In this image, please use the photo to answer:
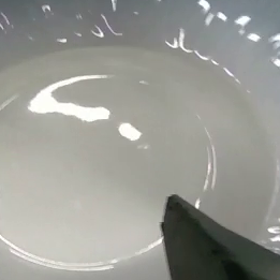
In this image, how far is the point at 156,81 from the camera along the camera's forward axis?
0.541ft

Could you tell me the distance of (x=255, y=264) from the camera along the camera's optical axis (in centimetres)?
8.7

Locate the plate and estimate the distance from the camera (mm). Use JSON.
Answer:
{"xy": [90, 123], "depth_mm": 173}

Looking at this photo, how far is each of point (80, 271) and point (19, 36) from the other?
0.439 feet

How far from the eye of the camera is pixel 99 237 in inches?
8.21

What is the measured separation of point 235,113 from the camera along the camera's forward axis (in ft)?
0.551

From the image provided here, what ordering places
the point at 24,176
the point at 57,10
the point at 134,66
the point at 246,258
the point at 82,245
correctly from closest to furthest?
the point at 246,258 → the point at 57,10 → the point at 134,66 → the point at 24,176 → the point at 82,245

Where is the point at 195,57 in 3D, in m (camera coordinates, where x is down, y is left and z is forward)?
(-0.028, -0.018, 0.145)

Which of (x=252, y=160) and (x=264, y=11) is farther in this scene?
(x=252, y=160)

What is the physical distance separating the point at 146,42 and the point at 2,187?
90 mm

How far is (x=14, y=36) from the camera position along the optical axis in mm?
123

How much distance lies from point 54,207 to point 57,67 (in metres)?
0.074

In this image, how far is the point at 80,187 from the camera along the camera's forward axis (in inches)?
7.49

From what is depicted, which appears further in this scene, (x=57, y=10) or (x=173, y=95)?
(x=173, y=95)

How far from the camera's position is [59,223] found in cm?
19.8

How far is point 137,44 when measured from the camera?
0.139 metres

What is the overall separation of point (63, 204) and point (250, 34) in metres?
0.110

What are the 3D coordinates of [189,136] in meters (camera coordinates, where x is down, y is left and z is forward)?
(-0.001, -0.021, 0.185)
